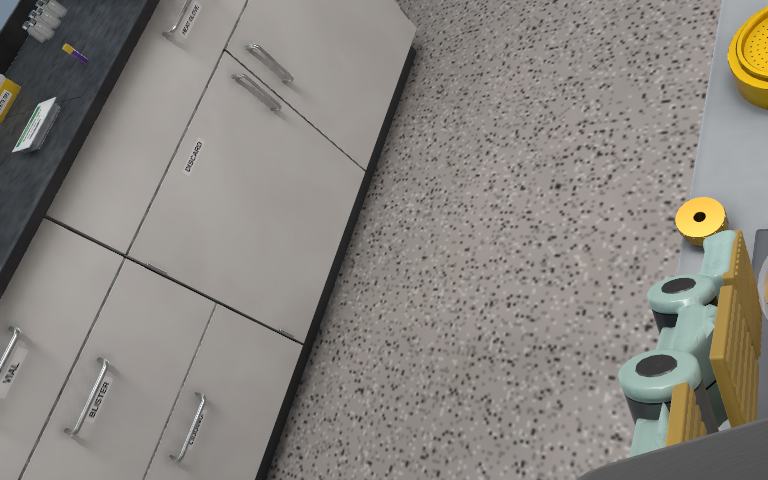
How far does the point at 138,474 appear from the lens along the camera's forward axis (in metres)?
1.324

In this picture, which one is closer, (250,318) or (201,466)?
(201,466)

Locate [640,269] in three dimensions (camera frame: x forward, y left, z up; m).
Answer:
(1.326, -0.533, -0.061)

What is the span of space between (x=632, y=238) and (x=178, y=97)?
40.23 inches

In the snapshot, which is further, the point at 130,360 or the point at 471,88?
the point at 471,88

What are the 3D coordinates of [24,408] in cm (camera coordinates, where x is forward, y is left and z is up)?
(115.4, 65.0, -30.5)

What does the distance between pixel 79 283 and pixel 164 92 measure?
432mm

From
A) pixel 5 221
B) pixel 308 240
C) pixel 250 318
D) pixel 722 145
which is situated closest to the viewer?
pixel 722 145

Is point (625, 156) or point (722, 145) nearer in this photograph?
point (722, 145)

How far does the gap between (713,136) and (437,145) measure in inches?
56.77

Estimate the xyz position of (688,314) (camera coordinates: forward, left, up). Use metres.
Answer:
(0.199, -0.095, -0.023)

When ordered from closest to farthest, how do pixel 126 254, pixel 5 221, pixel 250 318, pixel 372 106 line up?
pixel 5 221 → pixel 126 254 → pixel 250 318 → pixel 372 106

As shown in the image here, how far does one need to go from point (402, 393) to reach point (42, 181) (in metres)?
0.901

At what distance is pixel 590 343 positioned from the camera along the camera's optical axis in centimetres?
131.7

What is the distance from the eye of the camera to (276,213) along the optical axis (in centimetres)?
159.0

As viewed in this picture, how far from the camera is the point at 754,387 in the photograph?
194mm

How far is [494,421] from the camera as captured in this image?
136.5 centimetres

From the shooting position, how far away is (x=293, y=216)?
1.632 meters

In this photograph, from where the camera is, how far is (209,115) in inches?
56.58

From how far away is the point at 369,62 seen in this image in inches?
72.45

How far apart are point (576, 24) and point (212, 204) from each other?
1.091 meters

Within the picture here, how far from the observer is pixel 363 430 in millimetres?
1556

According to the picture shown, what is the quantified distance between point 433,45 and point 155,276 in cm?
121.2
